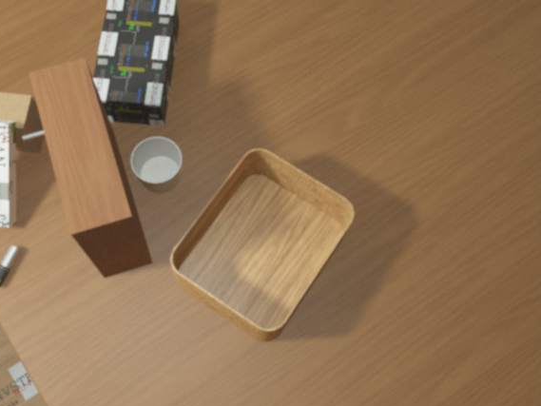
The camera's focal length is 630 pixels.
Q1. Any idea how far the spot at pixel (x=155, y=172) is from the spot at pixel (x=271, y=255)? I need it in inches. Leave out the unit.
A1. 7.1

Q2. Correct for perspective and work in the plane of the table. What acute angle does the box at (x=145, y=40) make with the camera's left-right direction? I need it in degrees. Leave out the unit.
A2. 86

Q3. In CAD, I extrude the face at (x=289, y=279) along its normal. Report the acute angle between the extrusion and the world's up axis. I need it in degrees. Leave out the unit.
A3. 0

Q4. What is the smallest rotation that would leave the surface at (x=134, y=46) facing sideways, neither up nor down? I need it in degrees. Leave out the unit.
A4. 90

